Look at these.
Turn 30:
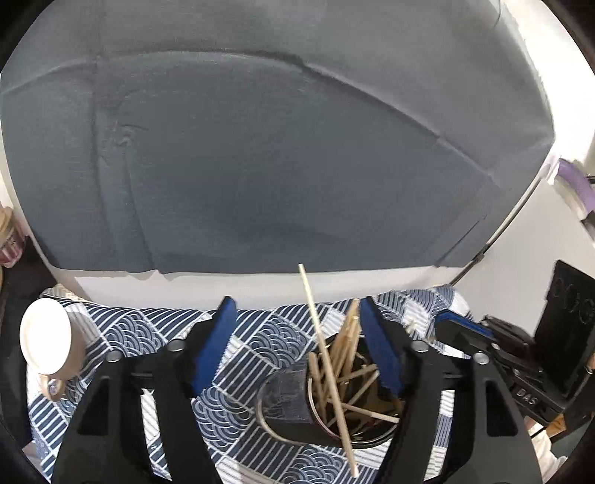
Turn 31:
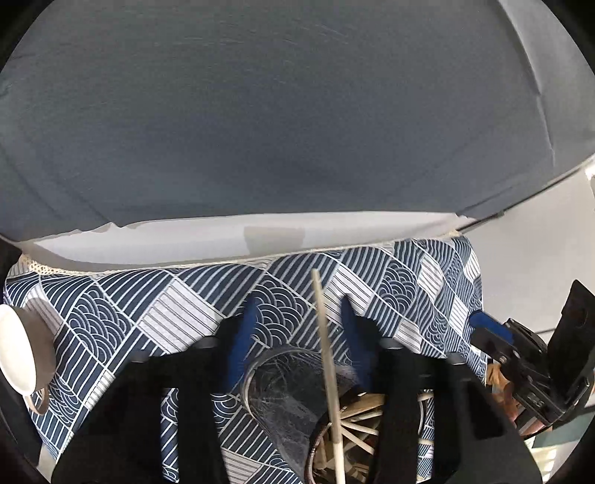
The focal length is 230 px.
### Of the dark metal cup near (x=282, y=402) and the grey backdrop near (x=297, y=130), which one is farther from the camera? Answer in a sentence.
The dark metal cup lies farther out.

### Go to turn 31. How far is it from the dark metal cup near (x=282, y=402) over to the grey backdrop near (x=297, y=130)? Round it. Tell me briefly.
Roughly 11 in.

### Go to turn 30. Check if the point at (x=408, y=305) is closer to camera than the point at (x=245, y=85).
No.

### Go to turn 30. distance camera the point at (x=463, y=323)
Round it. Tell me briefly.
About 5 in.

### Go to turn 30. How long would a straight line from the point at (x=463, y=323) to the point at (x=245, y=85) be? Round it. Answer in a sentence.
It comes to 10 in.

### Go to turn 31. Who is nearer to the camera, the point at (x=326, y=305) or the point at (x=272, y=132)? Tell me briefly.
Closer: the point at (x=272, y=132)

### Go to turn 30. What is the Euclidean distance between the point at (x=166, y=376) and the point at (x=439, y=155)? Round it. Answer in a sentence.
That's roughly 15 in.

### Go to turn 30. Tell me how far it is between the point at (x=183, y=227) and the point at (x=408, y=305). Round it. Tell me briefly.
About 18 in apart.

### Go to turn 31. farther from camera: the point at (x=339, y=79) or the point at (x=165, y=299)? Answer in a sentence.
I'd go with the point at (x=165, y=299).

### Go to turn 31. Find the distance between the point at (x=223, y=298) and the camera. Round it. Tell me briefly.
Roughly 10 in from the viewpoint.

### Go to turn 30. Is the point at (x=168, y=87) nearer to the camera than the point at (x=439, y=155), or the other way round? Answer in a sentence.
The point at (x=168, y=87) is closer to the camera.

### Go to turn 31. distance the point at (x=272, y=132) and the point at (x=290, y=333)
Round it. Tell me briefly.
About 9 in.

